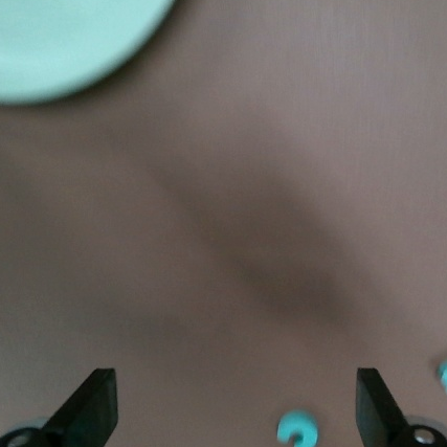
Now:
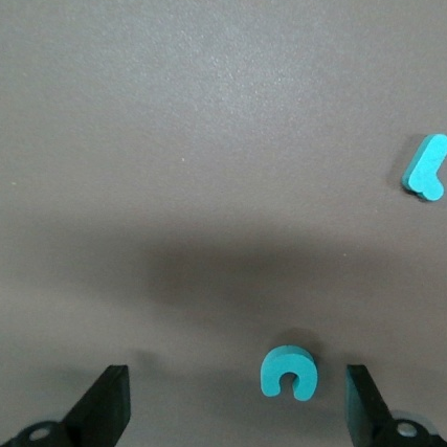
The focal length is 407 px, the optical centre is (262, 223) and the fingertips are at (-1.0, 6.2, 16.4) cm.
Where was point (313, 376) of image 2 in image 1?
[314, 438]
